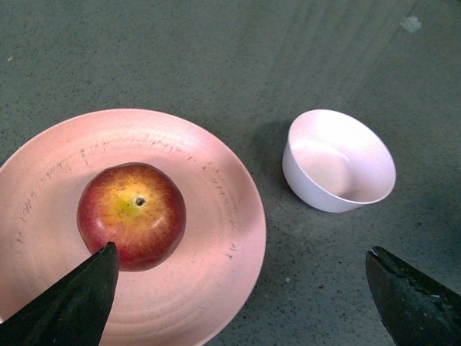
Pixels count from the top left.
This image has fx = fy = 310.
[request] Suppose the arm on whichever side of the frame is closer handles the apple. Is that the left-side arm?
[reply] yes
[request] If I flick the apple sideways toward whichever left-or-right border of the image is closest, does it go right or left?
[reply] left
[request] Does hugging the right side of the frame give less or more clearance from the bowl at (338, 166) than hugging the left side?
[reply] less
